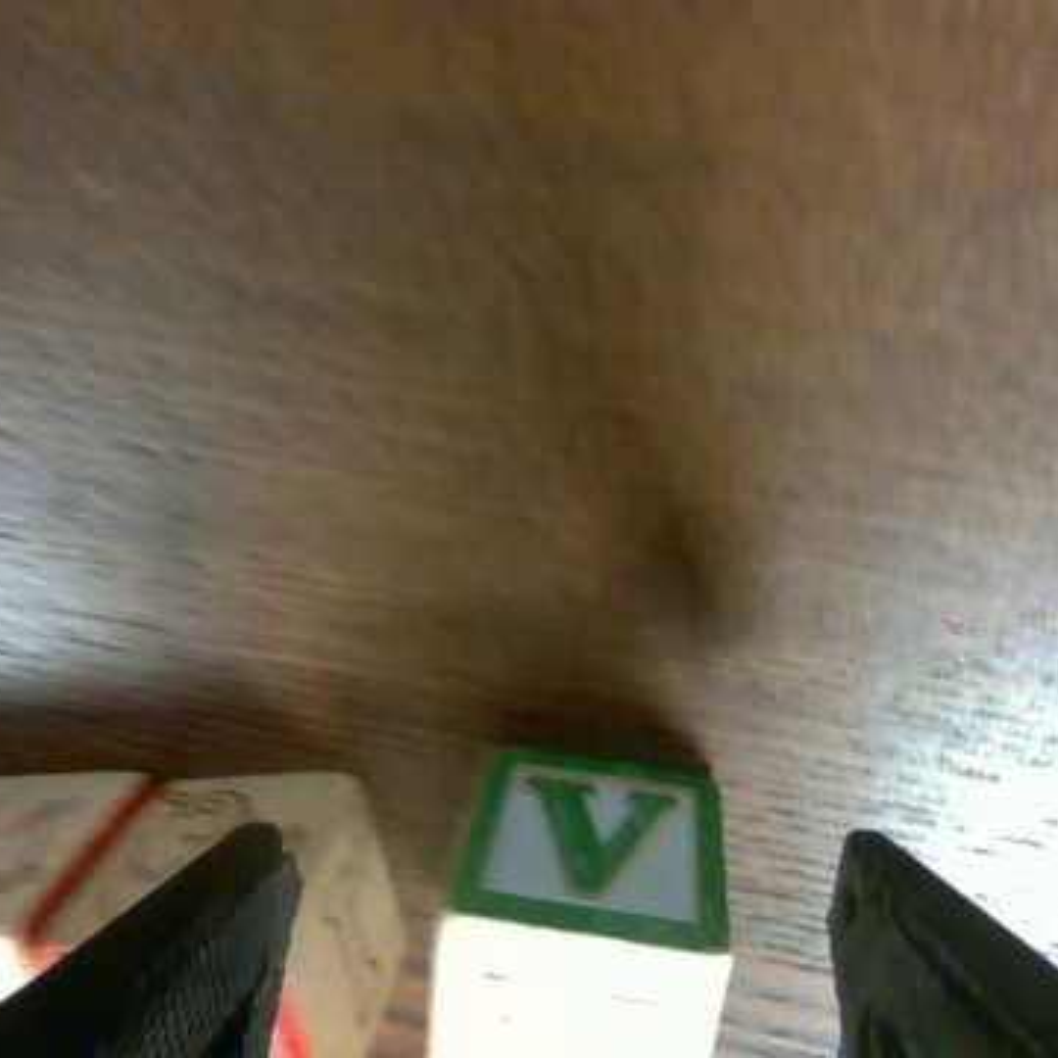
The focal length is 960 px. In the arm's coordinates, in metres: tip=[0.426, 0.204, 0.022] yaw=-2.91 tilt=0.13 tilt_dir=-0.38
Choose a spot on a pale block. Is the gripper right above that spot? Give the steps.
Pale block: at (580, 953)
Going straight down, the gripper lands at: (574, 761)
Error right in the image ~ 0.003 m
Error up in the image ~ -0.009 m
Image right, in the arm's axes = (cos(yaw), sin(yaw)) = (cos(-2.91), sin(-2.91)) = (-0.973, -0.230)
Image up, in the arm's axes = (-sin(yaw), cos(yaw)) = (0.230, -0.973)
Move = error right * image right + error up * image up = 0.003 * (-0.973, -0.230) + (-0.009) * (0.230, -0.973) = (-0.005, 0.008) m
Goal = tip + move = (0.426, 0.204) + (-0.005, 0.008) = (0.421, 0.212) m
Length of the move = sqrt((-0.005)**2 + 0.008**2) = 0.009 m
Lined up (within 0.02 m)? 0.009 < 0.02, so yes
